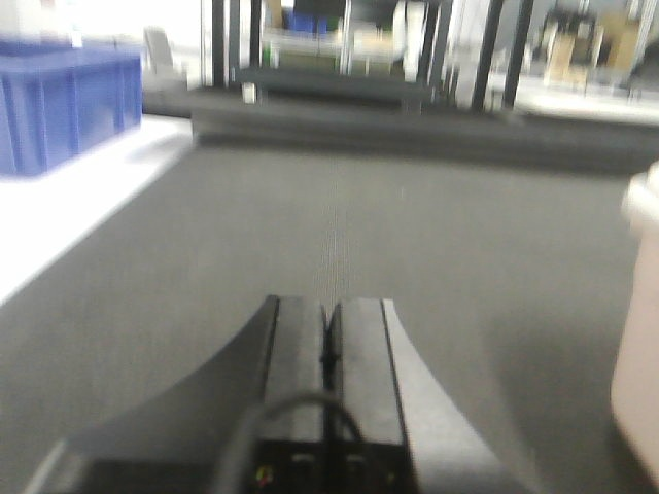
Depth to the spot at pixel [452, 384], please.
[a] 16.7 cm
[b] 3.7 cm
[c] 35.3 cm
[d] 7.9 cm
c
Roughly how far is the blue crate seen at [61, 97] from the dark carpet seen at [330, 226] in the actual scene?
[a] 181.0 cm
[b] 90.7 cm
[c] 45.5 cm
c
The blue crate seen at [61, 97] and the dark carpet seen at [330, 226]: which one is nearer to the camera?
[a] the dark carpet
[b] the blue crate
a
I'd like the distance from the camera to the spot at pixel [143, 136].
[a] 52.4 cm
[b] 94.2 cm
b
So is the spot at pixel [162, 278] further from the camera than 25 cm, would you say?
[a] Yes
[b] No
a
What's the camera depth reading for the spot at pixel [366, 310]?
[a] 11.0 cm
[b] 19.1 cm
a
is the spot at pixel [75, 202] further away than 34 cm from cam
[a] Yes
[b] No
a
